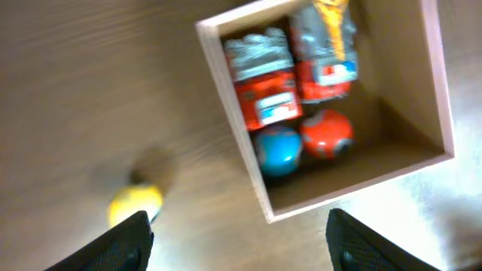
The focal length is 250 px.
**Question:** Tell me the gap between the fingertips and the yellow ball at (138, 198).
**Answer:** 21.9 cm

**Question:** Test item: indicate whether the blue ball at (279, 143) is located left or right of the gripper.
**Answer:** right

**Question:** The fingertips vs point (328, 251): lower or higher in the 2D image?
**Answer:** higher

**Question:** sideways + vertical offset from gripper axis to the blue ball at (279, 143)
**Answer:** 4.1 cm right, 5.3 cm down

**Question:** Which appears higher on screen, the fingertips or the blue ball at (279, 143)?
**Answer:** the blue ball at (279, 143)

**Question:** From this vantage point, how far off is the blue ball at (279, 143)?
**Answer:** 26.7 cm

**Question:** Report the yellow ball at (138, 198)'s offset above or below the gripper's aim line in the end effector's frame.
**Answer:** 11.3 cm down

